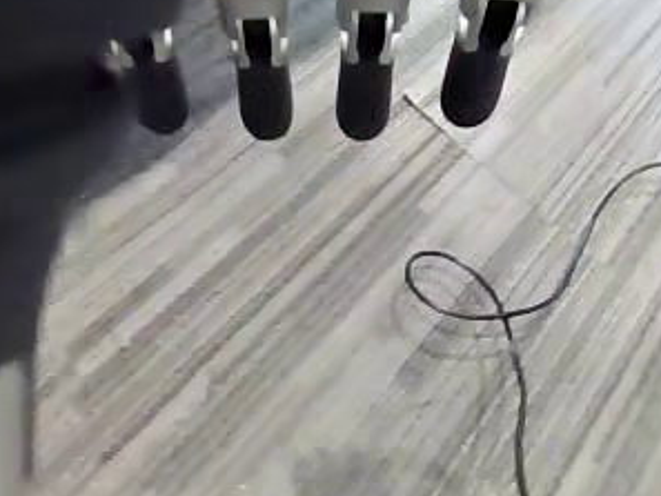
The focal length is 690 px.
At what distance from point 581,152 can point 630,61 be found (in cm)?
18.9

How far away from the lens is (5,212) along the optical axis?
2.92 inches

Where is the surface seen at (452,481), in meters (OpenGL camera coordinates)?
(0.111, -0.211, -0.616)

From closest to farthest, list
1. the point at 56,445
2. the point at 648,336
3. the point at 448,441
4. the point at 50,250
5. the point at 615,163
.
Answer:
the point at 50,250 < the point at 56,445 < the point at 448,441 < the point at 648,336 < the point at 615,163

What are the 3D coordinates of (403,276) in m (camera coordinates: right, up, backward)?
(0.075, -0.030, -0.702)

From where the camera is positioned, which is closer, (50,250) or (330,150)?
(50,250)

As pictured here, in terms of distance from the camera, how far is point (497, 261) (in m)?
0.73

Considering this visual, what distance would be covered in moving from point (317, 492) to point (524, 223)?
37.2 centimetres

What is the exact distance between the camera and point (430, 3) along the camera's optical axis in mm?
888

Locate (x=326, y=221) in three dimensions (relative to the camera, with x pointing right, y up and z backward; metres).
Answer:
(-0.004, 0.027, -0.713)

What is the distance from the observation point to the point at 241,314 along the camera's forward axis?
64.6 cm

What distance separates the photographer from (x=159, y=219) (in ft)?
2.21

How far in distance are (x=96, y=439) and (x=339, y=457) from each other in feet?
0.67

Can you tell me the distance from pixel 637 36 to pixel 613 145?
206 mm

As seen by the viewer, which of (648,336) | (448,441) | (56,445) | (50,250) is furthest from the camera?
(648,336)

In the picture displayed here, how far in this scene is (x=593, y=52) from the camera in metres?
0.91

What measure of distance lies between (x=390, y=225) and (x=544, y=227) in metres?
0.18

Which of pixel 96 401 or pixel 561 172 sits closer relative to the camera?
pixel 96 401

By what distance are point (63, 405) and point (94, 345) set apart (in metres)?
0.06

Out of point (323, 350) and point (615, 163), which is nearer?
point (323, 350)

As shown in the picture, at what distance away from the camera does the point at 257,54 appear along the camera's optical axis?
17.4 centimetres

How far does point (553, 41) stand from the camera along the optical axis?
90.7cm

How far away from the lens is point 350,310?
0.67 metres
